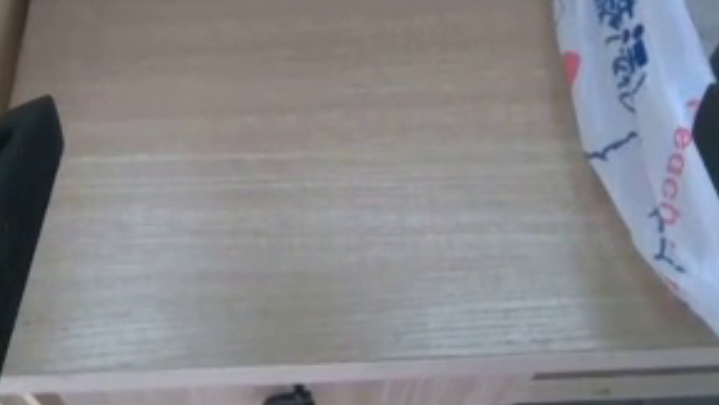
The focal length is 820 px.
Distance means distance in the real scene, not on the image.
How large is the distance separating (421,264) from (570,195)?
0.103 metres

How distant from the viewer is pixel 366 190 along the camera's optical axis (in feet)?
1.589

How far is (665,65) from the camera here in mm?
434

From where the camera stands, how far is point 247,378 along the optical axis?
0.435m

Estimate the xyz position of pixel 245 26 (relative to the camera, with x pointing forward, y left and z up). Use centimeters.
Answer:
(54.3, 7.8, 11.8)

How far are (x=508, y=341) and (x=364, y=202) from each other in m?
0.111

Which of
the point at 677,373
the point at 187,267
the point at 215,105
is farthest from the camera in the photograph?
the point at 677,373

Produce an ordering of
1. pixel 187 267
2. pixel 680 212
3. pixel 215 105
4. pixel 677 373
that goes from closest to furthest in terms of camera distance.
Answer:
pixel 680 212, pixel 187 267, pixel 215 105, pixel 677 373

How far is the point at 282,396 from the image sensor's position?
18.62 inches

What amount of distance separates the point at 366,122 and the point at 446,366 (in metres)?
0.156

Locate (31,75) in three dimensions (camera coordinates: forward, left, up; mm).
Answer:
(507, 210, 80)

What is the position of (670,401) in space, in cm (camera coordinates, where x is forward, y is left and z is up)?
(118.2, -42.2, -27.2)

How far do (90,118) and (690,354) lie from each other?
14.47 inches

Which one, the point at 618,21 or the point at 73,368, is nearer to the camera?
the point at 73,368

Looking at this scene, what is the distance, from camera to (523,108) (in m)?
0.526

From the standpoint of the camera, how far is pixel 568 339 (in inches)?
17.66

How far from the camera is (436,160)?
1.642ft

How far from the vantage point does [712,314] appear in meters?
0.431

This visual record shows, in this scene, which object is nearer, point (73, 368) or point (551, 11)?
point (73, 368)

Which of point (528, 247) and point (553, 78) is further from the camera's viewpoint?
point (553, 78)

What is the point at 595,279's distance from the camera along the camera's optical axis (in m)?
0.469

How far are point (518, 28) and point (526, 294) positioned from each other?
196 mm

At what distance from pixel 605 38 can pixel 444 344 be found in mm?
203
